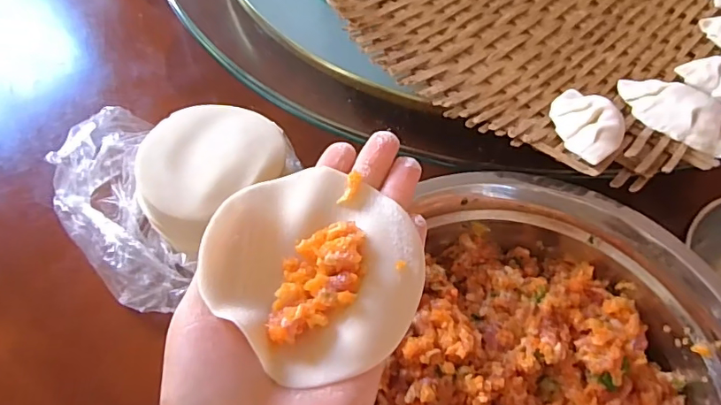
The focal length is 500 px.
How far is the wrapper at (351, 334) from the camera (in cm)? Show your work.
Opposite edges: (194, 276), (425, 276)
True size: about 8.8 cm
Size in the image = 425 - 194 = 231 px
Depth = focal length * true size / size in the image = 500 * 8.8 / 231 = 19.0 cm
